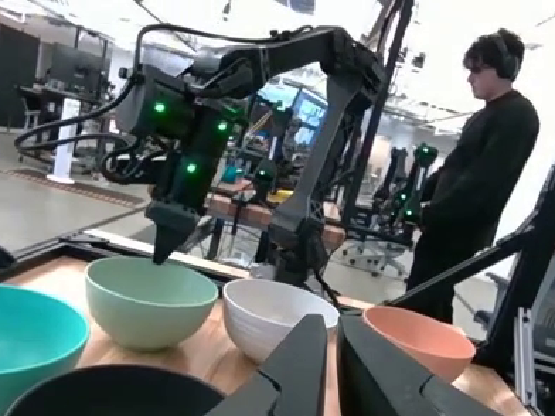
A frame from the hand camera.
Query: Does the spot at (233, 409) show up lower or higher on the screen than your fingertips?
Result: lower
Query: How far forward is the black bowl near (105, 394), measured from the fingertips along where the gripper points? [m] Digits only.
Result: 0.182
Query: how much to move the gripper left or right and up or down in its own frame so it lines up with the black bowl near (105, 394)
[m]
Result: left 0.150 / down 0.152
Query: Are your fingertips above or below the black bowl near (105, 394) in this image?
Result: above
